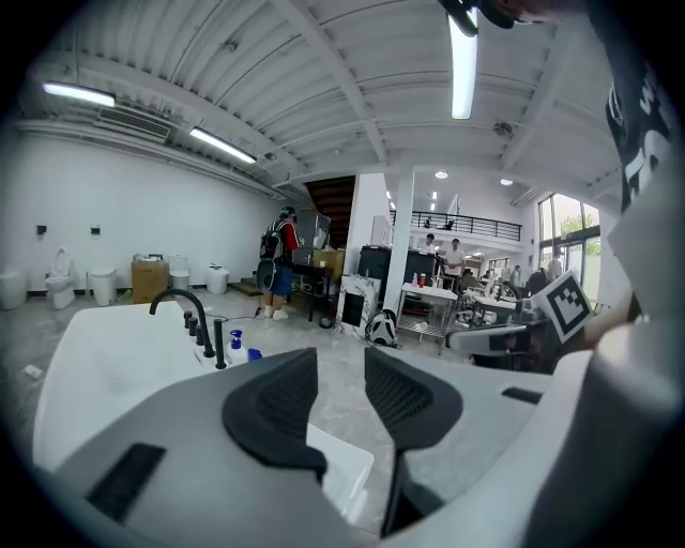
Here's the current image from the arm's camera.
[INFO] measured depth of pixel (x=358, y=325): 211 centimetres
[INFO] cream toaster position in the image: Not in this picture
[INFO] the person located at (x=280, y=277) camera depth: 210 centimetres
